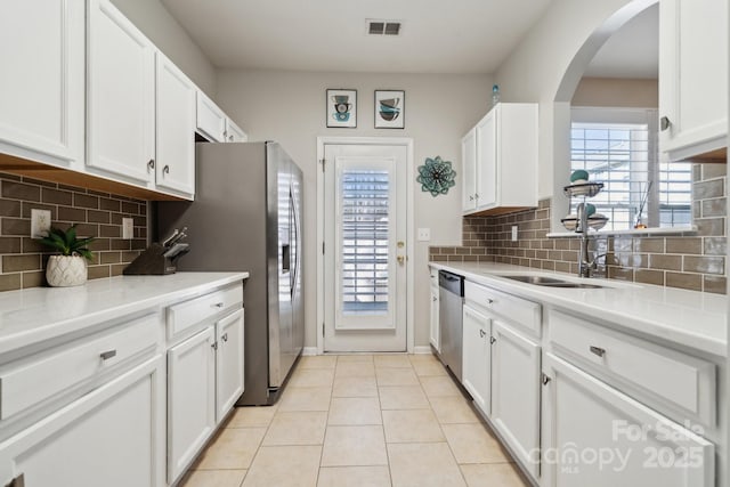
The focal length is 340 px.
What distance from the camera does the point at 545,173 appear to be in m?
2.34

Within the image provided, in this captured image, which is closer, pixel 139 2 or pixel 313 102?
pixel 139 2

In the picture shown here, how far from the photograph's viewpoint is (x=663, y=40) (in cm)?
113

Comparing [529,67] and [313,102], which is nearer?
[529,67]

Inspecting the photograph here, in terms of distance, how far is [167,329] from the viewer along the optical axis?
1.34 metres

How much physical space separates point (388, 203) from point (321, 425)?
6.40ft

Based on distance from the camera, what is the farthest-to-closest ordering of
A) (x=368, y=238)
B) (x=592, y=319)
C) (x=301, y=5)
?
(x=368, y=238) → (x=301, y=5) → (x=592, y=319)

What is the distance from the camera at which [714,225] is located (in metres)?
1.24

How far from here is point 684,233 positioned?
53.8 inches

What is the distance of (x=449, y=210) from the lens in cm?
329

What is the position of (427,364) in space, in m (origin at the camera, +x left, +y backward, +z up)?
(-0.54, -2.99, -1.05)

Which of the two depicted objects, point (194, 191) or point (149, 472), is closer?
point (149, 472)

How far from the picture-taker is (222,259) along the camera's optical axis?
217 centimetres

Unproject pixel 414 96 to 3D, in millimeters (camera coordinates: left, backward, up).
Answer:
(-472, -3273, 1398)

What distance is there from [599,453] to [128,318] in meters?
1.50

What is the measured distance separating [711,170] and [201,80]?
10.7ft

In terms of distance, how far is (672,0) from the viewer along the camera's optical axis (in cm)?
109

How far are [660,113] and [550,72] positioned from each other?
1.42m

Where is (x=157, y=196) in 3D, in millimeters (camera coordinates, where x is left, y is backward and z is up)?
(1217, -2025, 275)

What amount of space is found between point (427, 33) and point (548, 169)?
4.54 ft

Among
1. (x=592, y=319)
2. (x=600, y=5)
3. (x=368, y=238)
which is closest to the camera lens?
(x=592, y=319)

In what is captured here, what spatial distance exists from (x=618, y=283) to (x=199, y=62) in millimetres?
3282

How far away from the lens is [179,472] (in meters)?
1.38
